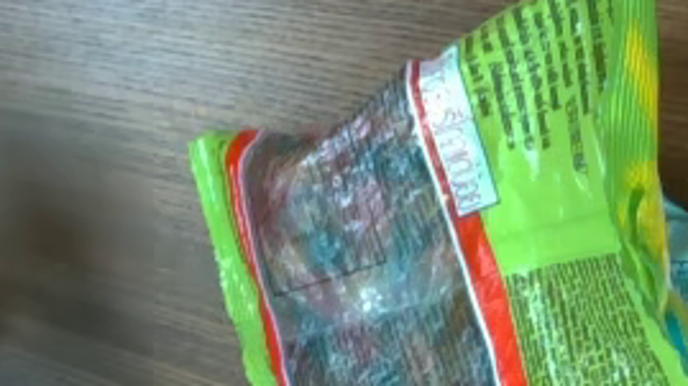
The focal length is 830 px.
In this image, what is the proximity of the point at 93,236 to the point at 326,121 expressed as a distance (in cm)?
10.0

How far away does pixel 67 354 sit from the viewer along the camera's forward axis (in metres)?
0.307

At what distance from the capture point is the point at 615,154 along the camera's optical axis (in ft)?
0.650

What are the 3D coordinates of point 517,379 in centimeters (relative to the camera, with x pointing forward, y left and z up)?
(21.5, -4.5, -4.8)

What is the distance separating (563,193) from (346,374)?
3.25 inches

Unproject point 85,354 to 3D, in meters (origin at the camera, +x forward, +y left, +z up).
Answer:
(0.305, 0.097, -0.060)

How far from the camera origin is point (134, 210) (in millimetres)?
301

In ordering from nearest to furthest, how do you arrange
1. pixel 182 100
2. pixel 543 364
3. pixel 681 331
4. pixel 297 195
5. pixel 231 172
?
pixel 681 331, pixel 543 364, pixel 297 195, pixel 231 172, pixel 182 100

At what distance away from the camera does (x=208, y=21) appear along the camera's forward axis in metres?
0.295

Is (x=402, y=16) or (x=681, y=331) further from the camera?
(x=402, y=16)

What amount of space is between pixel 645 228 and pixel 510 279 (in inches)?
1.42

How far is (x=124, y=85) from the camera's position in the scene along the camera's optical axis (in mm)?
305

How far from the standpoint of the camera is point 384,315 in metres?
0.233

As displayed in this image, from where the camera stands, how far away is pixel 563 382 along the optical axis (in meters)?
0.209

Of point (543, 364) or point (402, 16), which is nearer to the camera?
point (543, 364)

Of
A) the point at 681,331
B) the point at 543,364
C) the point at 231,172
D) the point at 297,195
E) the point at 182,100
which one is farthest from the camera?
the point at 182,100

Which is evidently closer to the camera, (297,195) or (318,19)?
(297,195)

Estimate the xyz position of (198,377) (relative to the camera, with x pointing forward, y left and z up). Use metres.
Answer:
(0.289, 0.052, -0.065)

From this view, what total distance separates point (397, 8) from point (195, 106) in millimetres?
79

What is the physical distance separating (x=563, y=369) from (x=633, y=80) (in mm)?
72

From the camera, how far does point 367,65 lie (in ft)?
0.904

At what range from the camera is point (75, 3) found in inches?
12.34

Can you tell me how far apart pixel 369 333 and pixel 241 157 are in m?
0.071
